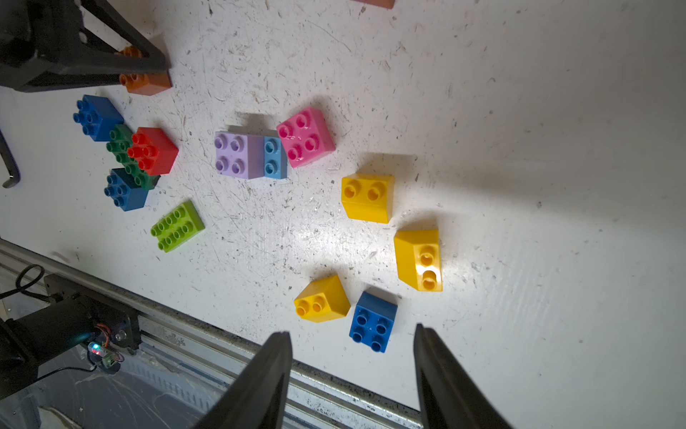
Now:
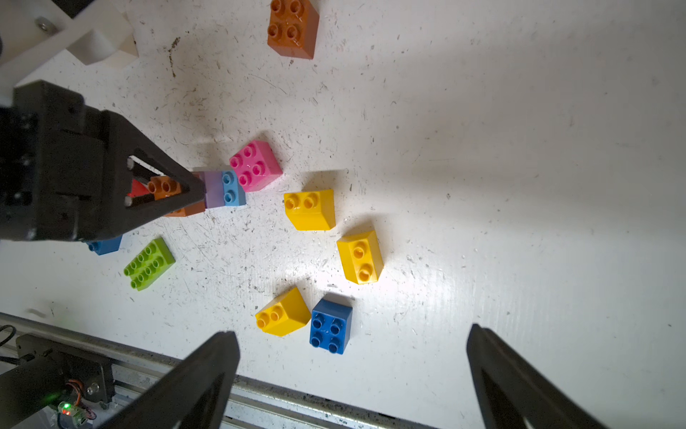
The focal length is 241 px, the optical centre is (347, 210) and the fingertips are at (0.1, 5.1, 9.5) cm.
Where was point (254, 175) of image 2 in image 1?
[306, 150]
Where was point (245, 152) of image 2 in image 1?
[298, 121]
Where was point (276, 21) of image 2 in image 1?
out of view
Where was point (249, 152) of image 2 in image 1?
[302, 122]
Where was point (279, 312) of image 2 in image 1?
[322, 304]
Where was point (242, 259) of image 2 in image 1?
[279, 237]
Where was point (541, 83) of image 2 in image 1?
out of view
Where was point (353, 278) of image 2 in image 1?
[411, 282]
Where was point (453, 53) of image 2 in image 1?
[588, 21]
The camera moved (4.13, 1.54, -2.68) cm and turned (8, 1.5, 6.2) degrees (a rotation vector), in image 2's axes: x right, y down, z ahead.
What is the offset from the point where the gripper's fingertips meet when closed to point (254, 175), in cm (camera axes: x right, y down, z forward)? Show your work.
In image 1: (306, 150)
Lens distortion: small
Corrected for the turn = (306, 150) rotated by (-8, -1.5, -6.2) degrees = (296, 189)
Disparity in x = 296 - 254 = 42 px
Pixels from centre = 296 - 347 = -51 px
Depth = (focal length * move right - pixels from centre * move ahead) / disparity = (241 * 4.13 - (-51) * (-2.68)) / 42 = (995.33 - 136.68) / 42 = 858.65 / 42 = 20.4 cm
Right of the camera: about -7.9 cm
Down from the camera: about -2.7 cm
Offset = (right, down, depth) - fingertips = (-7.9, -2.7, 20.4) - (0.1, 5.1, 9.5) = (-8.0, -7.8, 10.9) cm
Between the fingers? no
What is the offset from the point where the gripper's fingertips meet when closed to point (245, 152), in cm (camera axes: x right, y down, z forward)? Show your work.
In image 1: (298, 121)
Lens distortion: small
Corrected for the turn = (298, 121) rotated by (-8, -1.5, -6.2) degrees = (286, 163)
Disparity in x = 286 - 245 = 41 px
Pixels from centre = 286 - 347 = -61 px
Depth = (focal length * move right - pixels from centre * move ahead) / disparity = (241 * 4.13 - (-61) * (-2.68)) / 41 = (995.33 - 163.48) / 41 = 831.85 / 41 = 20.3 cm
Right of the camera: about -8.6 cm
Down from the camera: about -4.6 cm
Offset = (right, down, depth) - fingertips = (-8.6, -4.6, 20.3) - (0.1, 5.1, 9.5) = (-8.7, -9.7, 10.8) cm
Between the fingers? no
